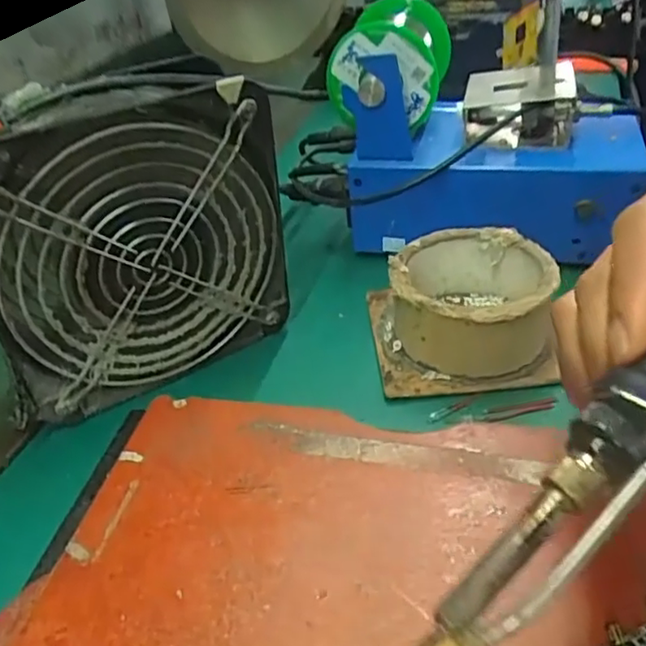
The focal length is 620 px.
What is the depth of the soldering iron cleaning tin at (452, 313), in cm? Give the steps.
Opposite edges: (367, 295), (554, 295)
Actual size ≈ 10.4 cm
Size in pixels = 554 − 367 = 187 px
Distance from the camera = focal length × actual size ÷ size in pixels = 620 × 10.4 ÷ 187 = 34.5 cm
